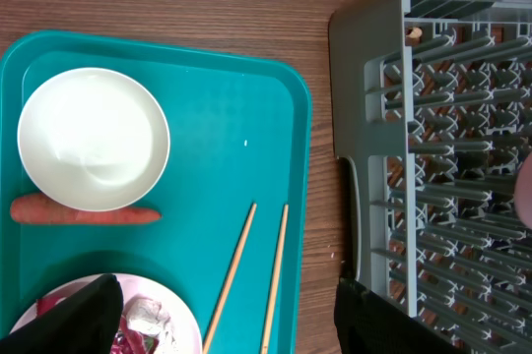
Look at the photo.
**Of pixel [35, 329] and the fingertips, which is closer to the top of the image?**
the fingertips

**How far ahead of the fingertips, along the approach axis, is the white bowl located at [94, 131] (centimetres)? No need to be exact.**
22 cm

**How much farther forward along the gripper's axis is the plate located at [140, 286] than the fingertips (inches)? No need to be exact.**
6 in

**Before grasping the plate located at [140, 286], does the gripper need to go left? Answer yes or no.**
yes

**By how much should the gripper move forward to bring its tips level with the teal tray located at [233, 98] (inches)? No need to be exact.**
11 in

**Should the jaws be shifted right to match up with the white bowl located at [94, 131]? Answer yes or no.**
no

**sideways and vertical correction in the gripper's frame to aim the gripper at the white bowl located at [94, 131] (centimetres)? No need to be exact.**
left 13 cm / down 2 cm

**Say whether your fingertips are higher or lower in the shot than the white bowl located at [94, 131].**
lower

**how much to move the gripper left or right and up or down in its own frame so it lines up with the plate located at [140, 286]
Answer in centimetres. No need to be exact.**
left 9 cm / down 16 cm

